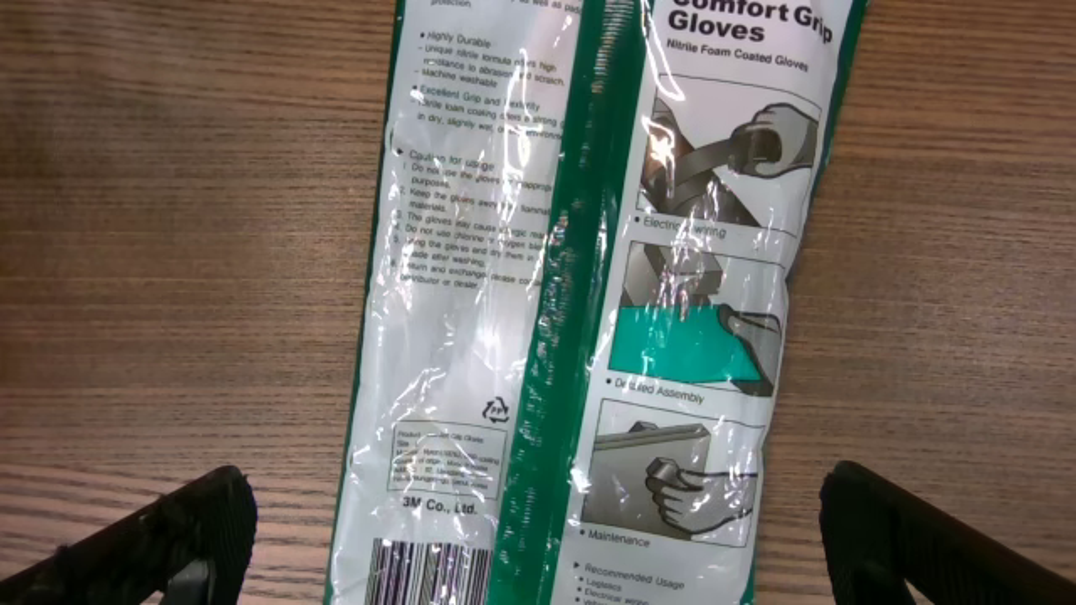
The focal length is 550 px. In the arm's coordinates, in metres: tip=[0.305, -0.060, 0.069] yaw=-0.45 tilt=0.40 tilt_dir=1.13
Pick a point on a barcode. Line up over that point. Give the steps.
Barcode: pixel (427, 570)
Spot straight below the gripper: (536, 404)
Offset right in the image ≈ -0.033 m
Offset up in the image ≈ -0.053 m
Image right, in the arm's axes = (cos(yaw), sin(yaw)) = (cos(-0.45), sin(-0.45)) = (0.900, -0.435)
Image up, in the arm's axes = (-sin(yaw), cos(yaw)) = (0.435, 0.900)
Move = offset right × image right + offset up × image up = -0.033 × (0.900, -0.435) + (-0.053) × (0.435, 0.900) = (-0.053, -0.033) m
New position = tip + move = (0.305, -0.060) + (-0.053, -0.033) = (0.252, -0.093) m
Distance to move = √((-0.053)² + (-0.033)²) = 0.062 m
Already lined up (within 0.02 m)? 0.062 ≥ 0.02, so no
